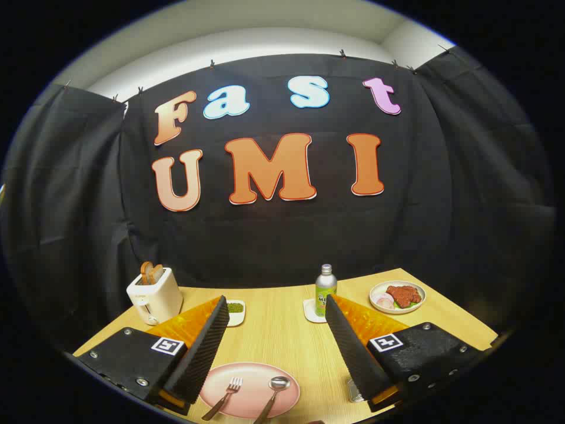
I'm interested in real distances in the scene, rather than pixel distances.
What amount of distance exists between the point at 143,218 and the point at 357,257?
1039mm

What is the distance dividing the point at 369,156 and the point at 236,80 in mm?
721

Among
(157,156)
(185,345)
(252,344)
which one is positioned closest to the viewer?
(185,345)

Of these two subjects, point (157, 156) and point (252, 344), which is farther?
point (157, 156)

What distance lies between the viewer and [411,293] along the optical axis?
1.458 feet

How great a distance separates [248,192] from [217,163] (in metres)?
0.191

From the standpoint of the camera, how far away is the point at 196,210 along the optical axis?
2.529ft

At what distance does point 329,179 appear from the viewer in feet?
2.402

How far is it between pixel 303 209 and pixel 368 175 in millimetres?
319

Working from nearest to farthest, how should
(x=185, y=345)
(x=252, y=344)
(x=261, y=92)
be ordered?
1. (x=185, y=345)
2. (x=252, y=344)
3. (x=261, y=92)

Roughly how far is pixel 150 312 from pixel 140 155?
0.840 metres

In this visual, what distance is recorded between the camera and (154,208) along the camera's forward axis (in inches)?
30.93

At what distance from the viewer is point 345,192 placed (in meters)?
0.738

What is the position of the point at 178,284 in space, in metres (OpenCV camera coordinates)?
(-0.550, 0.432, 0.842)

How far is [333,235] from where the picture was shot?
29.95 inches

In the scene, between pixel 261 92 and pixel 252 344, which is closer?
pixel 252 344

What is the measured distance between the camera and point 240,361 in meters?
0.300

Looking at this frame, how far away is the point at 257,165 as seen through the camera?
2.385 ft

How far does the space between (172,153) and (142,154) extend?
21.1cm

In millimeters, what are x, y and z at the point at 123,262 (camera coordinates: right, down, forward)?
(-827, 295, 716)

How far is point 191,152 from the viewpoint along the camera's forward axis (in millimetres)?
731

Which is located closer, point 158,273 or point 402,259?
point 158,273

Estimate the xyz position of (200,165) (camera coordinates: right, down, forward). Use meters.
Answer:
(-0.343, -0.229, 0.738)
